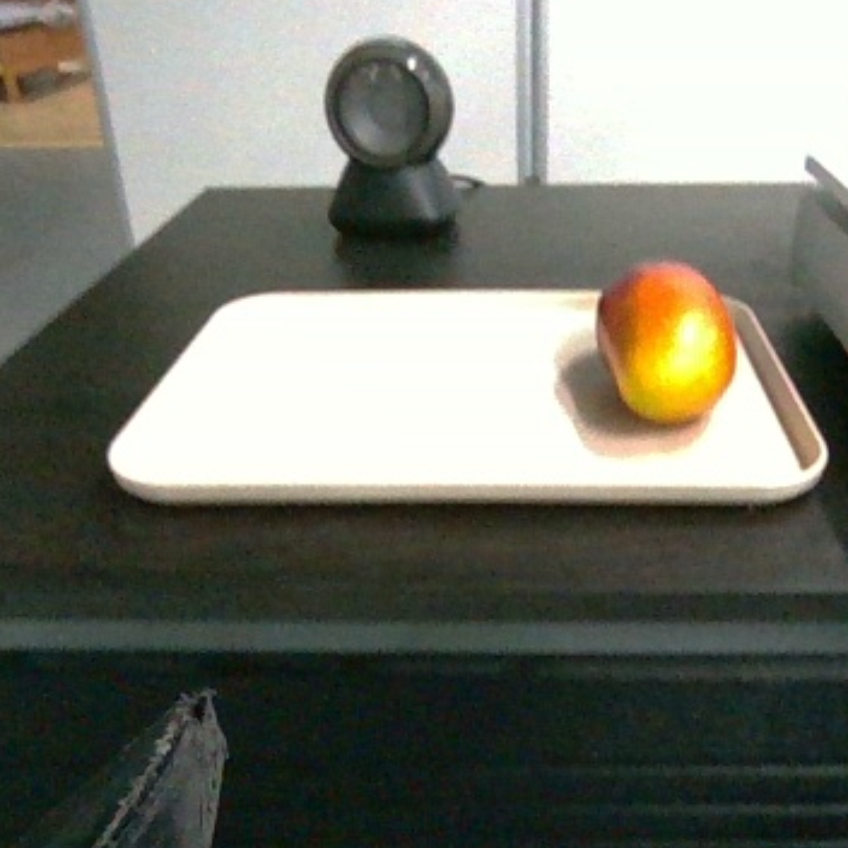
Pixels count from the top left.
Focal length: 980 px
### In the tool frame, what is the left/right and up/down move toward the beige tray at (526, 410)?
It's 0.3 cm to the left and 13.3 cm down in the gripper's frame.

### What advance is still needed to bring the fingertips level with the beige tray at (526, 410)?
34.5 cm from the fingertips.

